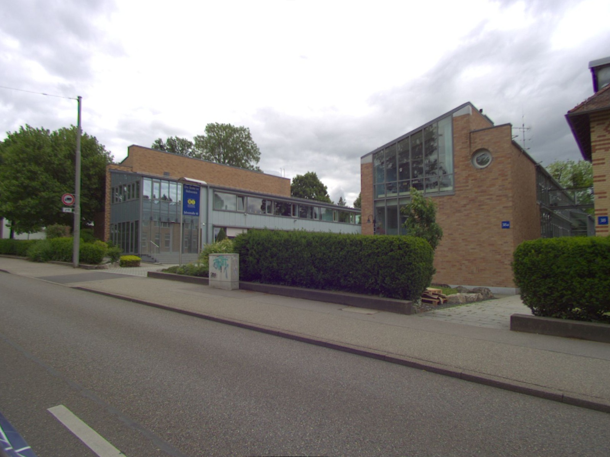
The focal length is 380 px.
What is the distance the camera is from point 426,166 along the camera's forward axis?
23114 mm

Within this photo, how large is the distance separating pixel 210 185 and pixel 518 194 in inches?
904

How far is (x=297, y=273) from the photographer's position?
10558 mm

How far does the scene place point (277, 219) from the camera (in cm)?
3849

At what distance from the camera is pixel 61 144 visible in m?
31.3

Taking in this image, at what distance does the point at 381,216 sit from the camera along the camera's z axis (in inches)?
839

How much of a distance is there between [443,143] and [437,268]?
1438cm

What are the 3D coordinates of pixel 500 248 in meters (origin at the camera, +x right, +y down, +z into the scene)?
(8.47, 0.85, 16.74)

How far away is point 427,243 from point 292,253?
11.9ft

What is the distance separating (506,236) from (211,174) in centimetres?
2905

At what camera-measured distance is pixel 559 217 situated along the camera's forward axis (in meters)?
27.7

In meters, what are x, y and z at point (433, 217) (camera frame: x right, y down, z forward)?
(4.74, -0.39, 14.21)

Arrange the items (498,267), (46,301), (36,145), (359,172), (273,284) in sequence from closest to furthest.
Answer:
(46,301) → (273,284) → (498,267) → (359,172) → (36,145)

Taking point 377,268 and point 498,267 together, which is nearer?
point 377,268

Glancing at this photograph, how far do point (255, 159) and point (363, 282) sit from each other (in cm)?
5387

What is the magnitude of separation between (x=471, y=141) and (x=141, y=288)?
49.7 feet

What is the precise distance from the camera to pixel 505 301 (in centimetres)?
1190

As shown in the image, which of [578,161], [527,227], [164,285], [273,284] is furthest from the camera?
[578,161]

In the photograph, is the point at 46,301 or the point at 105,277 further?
the point at 105,277

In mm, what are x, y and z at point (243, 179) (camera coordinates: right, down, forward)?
(-6846, -5244, 41781)

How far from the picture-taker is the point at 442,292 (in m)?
11.5

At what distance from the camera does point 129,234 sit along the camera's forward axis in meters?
28.3
